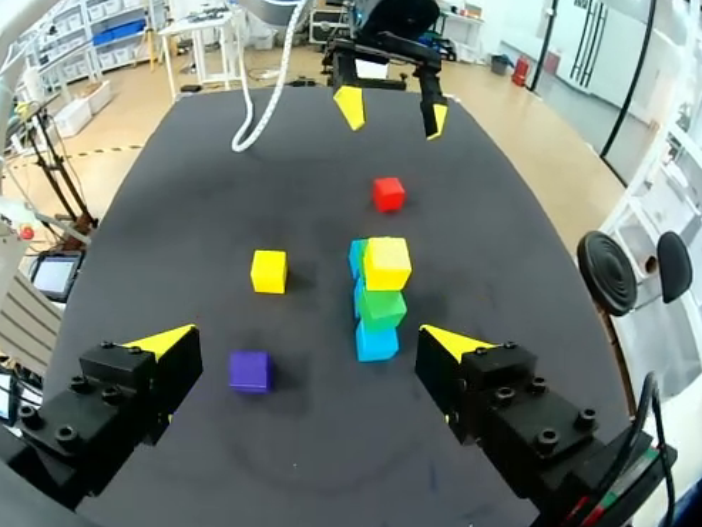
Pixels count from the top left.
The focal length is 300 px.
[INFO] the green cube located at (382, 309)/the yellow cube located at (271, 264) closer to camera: green cube
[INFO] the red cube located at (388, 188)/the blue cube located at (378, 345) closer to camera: blue cube
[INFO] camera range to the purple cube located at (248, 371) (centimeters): 21.0
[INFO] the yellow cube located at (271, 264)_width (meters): 0.033
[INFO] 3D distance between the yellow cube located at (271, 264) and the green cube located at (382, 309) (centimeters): 11.4
